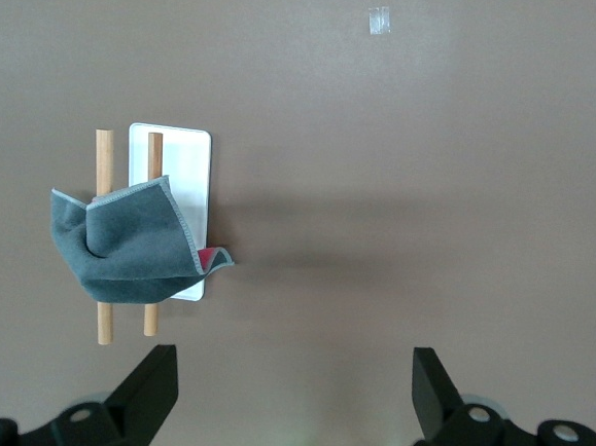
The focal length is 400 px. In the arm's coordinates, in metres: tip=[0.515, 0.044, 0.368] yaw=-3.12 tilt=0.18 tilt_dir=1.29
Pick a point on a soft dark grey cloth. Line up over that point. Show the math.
Soft dark grey cloth: pixel (126, 243)
Where the gripper would land: (329, 177)
Gap right in the image ≈ -0.211 m
Gap up in the image ≈ -0.041 m
Image right, in the arm's axes = (cos(yaw), sin(yaw)) = (cos(-3.12), sin(-3.12)) = (-1.000, -0.022)
Image up, in the arm's axes = (-sin(yaw), cos(yaw)) = (0.022, -1.000)
Move = gap right * image right + gap up * image up = -0.211 * (-1.000, -0.022) + (-0.041) * (0.022, -1.000) = (0.210, 0.046) m
Goal = tip + move = (0.515, 0.044) + (0.210, 0.046) = (0.725, 0.090) m
Distance to move = sqrt(0.210^2 + 0.046^2) = 0.215 m
Lined up to begin with (within 0.02 m)? 0.215 >= 0.02, so no
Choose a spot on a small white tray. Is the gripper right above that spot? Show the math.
Small white tray: pixel (187, 147)
Where the gripper would land: (329, 177)
Gap right in the image ≈ -0.186 m
Gap up in the image ≈ 0.043 m
Image right, in the arm's axes = (cos(yaw), sin(yaw)) = (cos(-3.12), sin(-3.12)) = (-1.000, -0.022)
Image up, in the arm's axes = (-sin(yaw), cos(yaw)) = (0.022, -1.000)
Move = gap right * image right + gap up * image up = -0.186 * (-1.000, -0.022) + 0.043 * (0.022, -1.000) = (0.187, -0.039) m
Goal = tip + move = (0.515, 0.044) + (0.187, -0.039) = (0.702, 0.005) m
Distance to move = sqrt(0.187^2 + (-0.039)^2) = 0.191 m
Lined up (within 0.02 m)? 0.191 >= 0.02, so no
